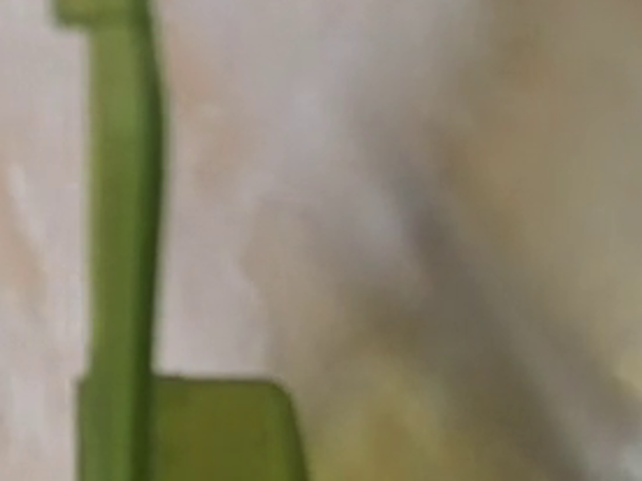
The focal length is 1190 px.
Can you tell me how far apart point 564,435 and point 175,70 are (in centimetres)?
7.0

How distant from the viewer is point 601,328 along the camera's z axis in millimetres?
95

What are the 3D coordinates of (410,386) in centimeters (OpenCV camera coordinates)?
(0.9, 1.4, 11.2)

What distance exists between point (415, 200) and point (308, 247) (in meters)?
0.017

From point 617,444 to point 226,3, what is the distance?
0.226 ft

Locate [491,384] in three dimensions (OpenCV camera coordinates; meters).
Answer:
(0.015, 0.013, 0.104)

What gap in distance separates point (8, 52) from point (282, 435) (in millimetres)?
105

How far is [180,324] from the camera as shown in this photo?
0.470 ft

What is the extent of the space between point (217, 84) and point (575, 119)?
5.2 cm

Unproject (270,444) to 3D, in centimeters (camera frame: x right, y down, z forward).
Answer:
(-0.4, 1.7, 9.9)

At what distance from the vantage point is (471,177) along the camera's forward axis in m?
0.106

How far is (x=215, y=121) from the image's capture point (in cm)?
13.7

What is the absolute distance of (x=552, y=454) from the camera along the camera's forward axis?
0.099 m

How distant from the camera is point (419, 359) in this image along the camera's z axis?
0.111 meters

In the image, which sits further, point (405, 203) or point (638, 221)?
point (405, 203)

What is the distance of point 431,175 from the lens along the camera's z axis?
0.109 metres

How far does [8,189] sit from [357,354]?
85mm

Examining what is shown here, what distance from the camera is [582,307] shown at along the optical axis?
9.6 cm

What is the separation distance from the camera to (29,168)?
0.176 meters
